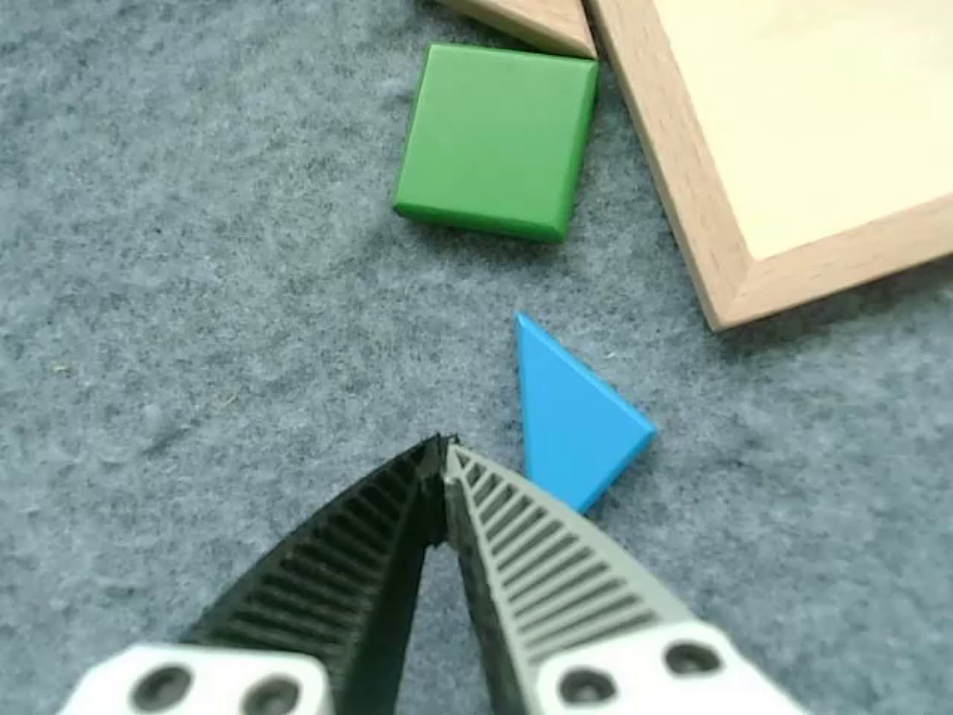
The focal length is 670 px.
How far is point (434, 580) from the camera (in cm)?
13.9
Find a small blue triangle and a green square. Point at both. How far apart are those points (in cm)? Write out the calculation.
Small blue triangle: pixel (584, 432), depth ≈ 12.5 cm
Green square: pixel (501, 115), depth ≈ 13.3 cm
Gap in the image plane ≈ 6.3 cm
Depth gap = 13.3 - 12.5 = 0.8 cm
Straight-line distance = √(gap in the image plane² + depth gap²) = √(6.3² + 0.8²) = 6.4 cm
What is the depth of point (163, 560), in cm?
14.7
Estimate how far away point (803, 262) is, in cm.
12.2
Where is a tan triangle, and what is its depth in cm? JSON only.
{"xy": [554, 26], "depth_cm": 13.2}
